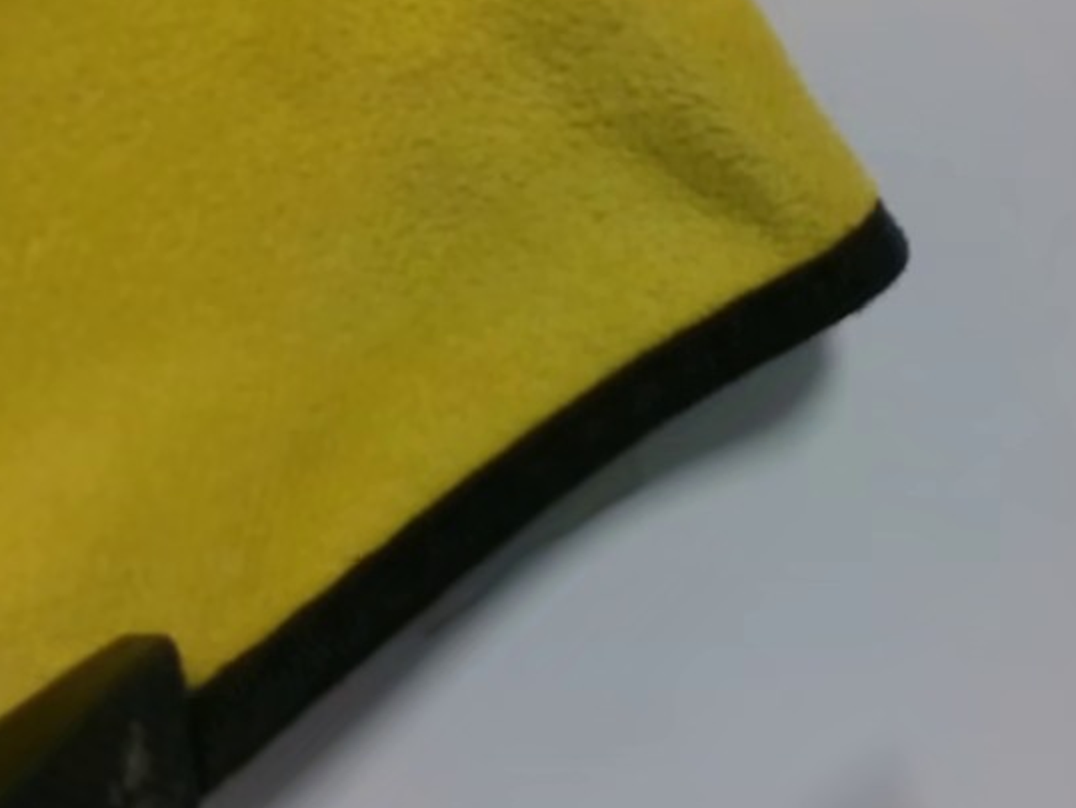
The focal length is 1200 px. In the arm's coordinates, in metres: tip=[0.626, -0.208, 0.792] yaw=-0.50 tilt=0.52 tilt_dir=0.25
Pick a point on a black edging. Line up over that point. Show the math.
Black edging: at (271, 683)
Going straight down, the gripper lands at: (498, 613)
Error right in the image ≈ -0.033 m
Error up in the image ≈ -0.002 m
Image right, in the arm's axes = (cos(yaw), sin(yaw)) = (cos(-0.50), sin(-0.50)) = (0.878, -0.479)
Image up, in the arm's axes = (-sin(yaw), cos(yaw)) = (0.479, 0.878)
Move = error right × image right + error up × image up = -0.033 × (0.878, -0.479) + (-0.002) × (0.479, 0.878) = (-0.030, 0.014) m
New position = tip + move = (0.626, -0.208) + (-0.030, 0.014) = (0.596, -0.194) m
Length of the move = √((-0.030)² + 0.014²) = 0.033 m
Already lined up (within 0.02 m)? 0.033 ≥ 0.02, so no
